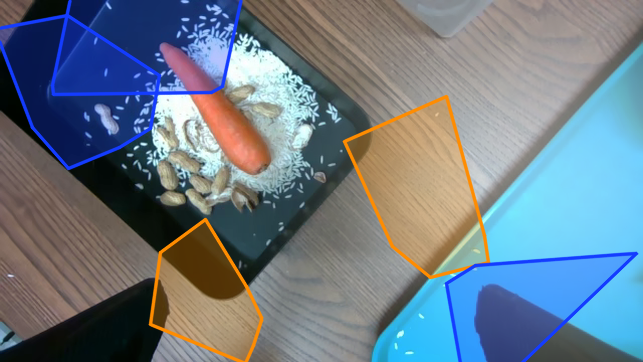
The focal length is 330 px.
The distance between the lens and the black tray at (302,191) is 273 mm.
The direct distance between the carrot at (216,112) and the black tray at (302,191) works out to 92 mm.
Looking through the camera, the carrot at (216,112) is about 242 mm away.
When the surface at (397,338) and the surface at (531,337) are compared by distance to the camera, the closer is the surface at (531,337).
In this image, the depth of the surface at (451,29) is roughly 251 mm.
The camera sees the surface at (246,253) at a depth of 286 mm.
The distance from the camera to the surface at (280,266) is 286 mm.
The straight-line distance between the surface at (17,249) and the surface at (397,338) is 363 mm.
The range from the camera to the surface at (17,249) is 309 mm.
